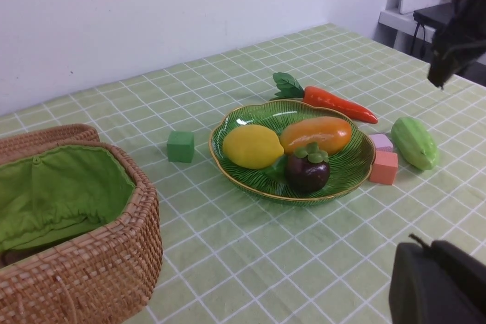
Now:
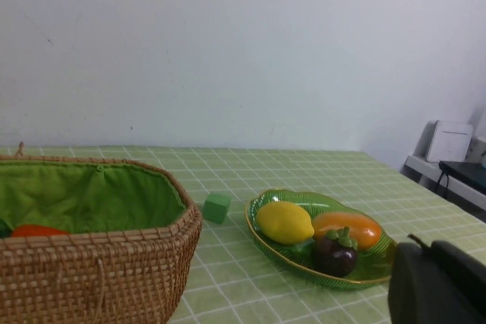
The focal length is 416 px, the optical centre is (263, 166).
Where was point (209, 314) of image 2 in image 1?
[194, 265]
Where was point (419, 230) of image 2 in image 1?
[394, 109]
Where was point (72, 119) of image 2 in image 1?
[4, 83]
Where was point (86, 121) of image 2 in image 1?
[20, 81]
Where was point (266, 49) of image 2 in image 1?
out of view
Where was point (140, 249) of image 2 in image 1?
[95, 252]
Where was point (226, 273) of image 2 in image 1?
[205, 215]
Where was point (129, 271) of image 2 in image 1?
[92, 273]
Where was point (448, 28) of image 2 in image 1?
out of view
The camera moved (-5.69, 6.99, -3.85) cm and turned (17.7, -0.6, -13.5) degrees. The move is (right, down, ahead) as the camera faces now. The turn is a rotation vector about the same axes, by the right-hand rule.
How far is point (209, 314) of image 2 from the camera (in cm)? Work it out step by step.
Match in image 1: (194, 265)
Lens distortion: small
Corrected for the turn = (194, 265) rotated by (-17.7, 0.6, 13.5) degrees = (150, 393)
Shift in y = 393 − 314 = 79 px
Pixels from centre = 393 − 166 = 227 px
Depth = (focal length × move down − pixels from centre × move ahead) ÷ shift = (416 × 6.99 − 227 × (-3.85)) ÷ 79 = (2907.84 − (-873.95)) ÷ 79 = 3781.79 ÷ 79 = 47.9 cm
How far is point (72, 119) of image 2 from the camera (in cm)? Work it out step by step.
Match in image 1: (4, 83)
Lens distortion: small
Corrected for the turn = (4, 83) rotated by (-17.7, 0.6, 13.5) degrees = (29, 156)
Shift in x = 29 − 72 = -43 px
Pixels from centre = 29 − 263 = -234 px
Depth = (focal length × move right − pixels from centre × move ahead) ÷ shift = (416 × (-5.69) − (-234) × (-3.85)) ÷ (-43) = (-2367.04 − 900.9) ÷ (-43) = -3267.94 ÷ (-43) = 76.0 cm
